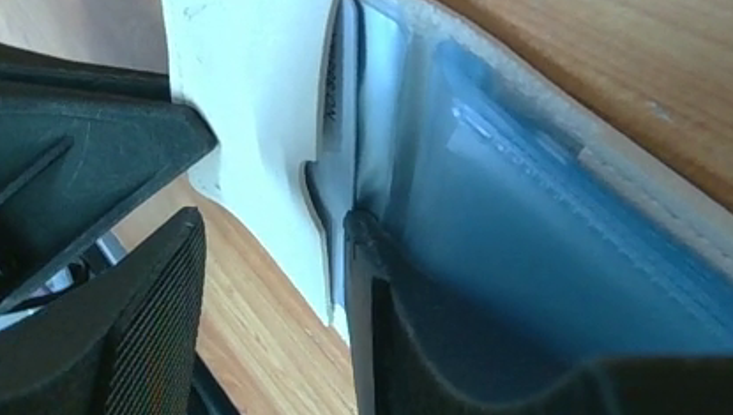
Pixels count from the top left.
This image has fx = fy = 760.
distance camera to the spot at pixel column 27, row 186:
19.1 cm
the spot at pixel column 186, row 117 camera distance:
17.9 cm
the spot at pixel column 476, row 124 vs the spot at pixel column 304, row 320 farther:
the spot at pixel column 304, row 320
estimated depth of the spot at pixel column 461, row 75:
10.5 cm
